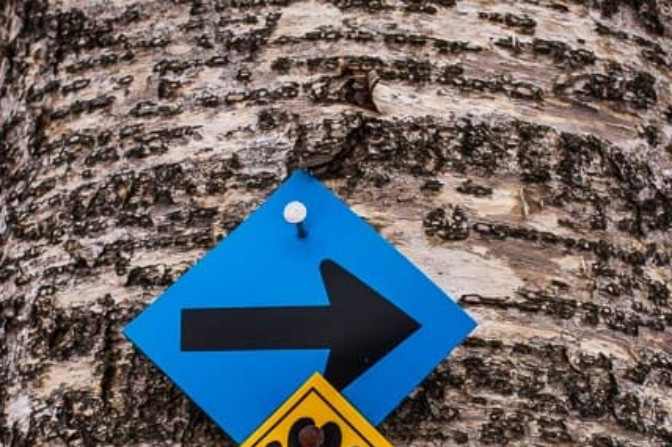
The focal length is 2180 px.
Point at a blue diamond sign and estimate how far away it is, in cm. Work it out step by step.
Position in the image: (299, 316)
Edge pixels: (126, 331), (451, 298)
Apparent size = sqrt((451 - 126)**2 + (331 - 298)**2) = 327 px
Physical size ~ 13.1 cm
Depth = focal length * physical size / apparent size = 2180 * 13.1 / 327 = 87.3 cm
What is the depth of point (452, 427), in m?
0.86
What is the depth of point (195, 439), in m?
0.87
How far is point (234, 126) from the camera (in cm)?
89.2
